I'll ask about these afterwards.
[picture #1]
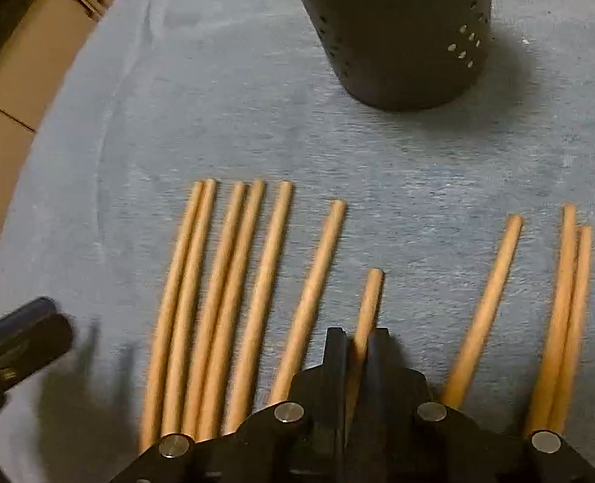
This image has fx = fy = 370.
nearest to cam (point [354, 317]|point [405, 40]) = point [405, 40]
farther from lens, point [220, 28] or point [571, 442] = point [220, 28]
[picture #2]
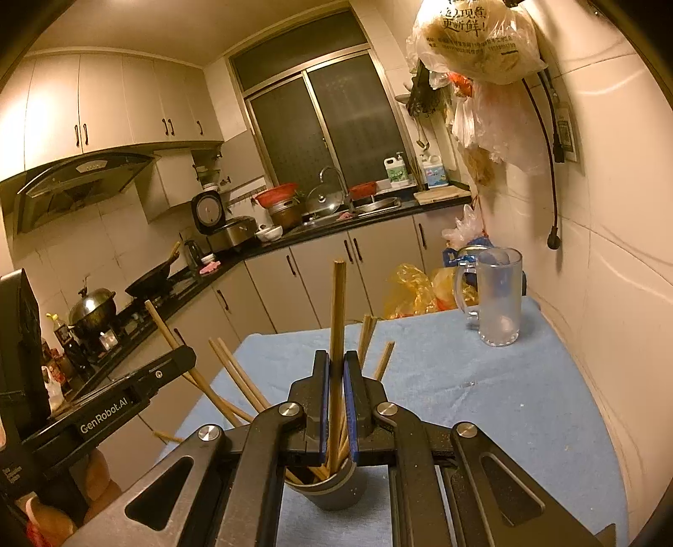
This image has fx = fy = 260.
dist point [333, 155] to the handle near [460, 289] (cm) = 170
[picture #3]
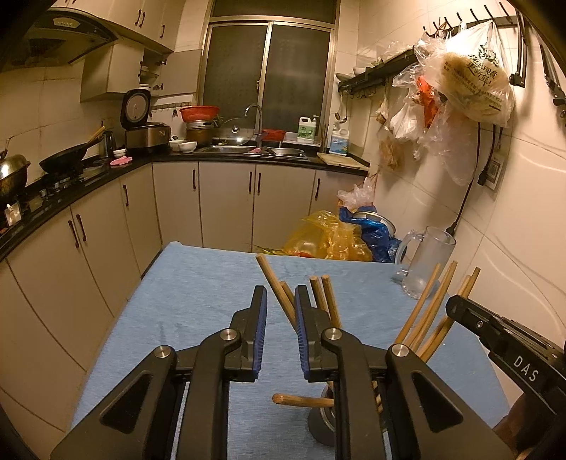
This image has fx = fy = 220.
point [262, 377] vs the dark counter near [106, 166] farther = dark counter near [106, 166]
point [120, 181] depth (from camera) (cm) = 91
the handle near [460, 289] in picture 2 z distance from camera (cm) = 40
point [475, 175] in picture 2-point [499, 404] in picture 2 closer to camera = point [499, 404] in picture 2
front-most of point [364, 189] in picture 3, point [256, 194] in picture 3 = point [364, 189] in picture 3
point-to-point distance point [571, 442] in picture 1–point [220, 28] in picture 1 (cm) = 27
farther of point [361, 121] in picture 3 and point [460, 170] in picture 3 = point [361, 121] in picture 3
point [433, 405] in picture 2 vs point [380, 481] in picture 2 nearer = point [380, 481] in picture 2
